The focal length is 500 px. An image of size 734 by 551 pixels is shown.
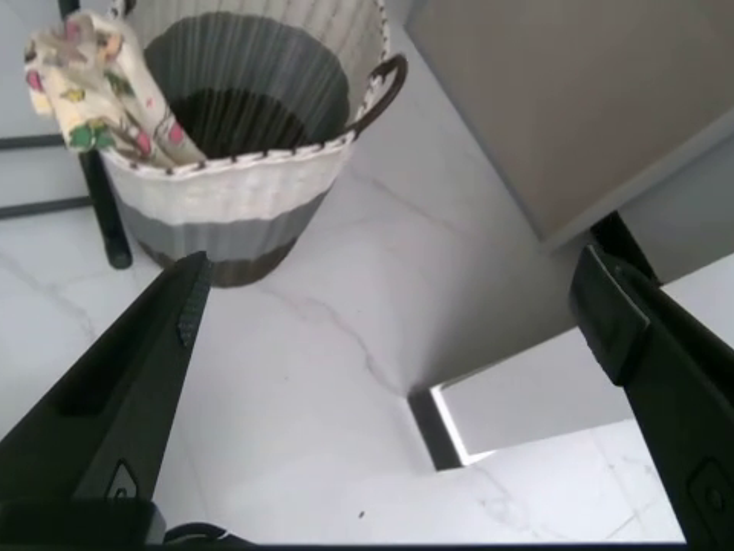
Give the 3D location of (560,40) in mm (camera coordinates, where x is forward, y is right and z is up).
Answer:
(1171, 455, 554)

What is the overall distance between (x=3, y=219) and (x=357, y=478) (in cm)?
76.2

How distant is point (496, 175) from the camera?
4.467 ft

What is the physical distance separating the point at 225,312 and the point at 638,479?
3.344 feet

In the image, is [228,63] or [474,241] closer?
[228,63]

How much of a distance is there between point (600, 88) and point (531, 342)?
602 mm

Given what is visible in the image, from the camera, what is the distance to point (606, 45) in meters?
1.10

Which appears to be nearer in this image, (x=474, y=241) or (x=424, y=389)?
(x=424, y=389)

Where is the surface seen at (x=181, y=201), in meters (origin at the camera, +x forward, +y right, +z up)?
(0.564, -0.215, 0.085)

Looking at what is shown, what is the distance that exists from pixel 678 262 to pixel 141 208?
122.1 cm

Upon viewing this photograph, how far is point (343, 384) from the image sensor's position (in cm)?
95.6

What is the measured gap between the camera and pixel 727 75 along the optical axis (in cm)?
95.3

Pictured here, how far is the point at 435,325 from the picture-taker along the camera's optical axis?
1.09 meters

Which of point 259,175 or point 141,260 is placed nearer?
point 259,175

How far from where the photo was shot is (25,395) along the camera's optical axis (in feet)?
2.43

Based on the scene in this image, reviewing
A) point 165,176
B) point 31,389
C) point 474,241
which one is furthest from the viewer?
point 474,241

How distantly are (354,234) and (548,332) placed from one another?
539 mm

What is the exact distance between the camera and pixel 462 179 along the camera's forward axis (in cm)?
130.0

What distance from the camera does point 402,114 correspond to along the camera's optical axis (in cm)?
130.7

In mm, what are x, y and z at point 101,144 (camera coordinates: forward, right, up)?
(471, -258, 127)

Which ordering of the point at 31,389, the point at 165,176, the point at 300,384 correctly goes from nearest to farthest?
the point at 165,176 → the point at 31,389 → the point at 300,384

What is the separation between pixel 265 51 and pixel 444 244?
580 millimetres

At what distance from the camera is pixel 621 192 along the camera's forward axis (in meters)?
1.15
